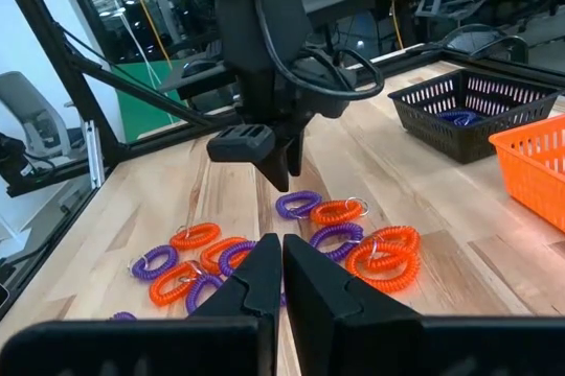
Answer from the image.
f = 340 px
Operator: Which side of the fingers is the orange basket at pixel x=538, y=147 on, and how far over? Give it in cm. Round it. Answer in a sentence.
Robot: The lateral shift required before the jaws line up with the orange basket is 24 centimeters to the right.
Operator: Is the robot's tool lined up with the purple keychain at pixel x=296, y=213, allowing 5 centimeters of error?
Robot: no
Operator: Which way is the orange spring keychain at pixel x=189, y=239, left or right of the gripper jaws? Answer in a sentence.
Robot: Relative to the gripper, the orange spring keychain at pixel x=189, y=239 is on the left.
Operator: Still short of the purple keychain at pixel x=296, y=213 after the jaws advance 60 centimeters straight ahead?
Robot: no
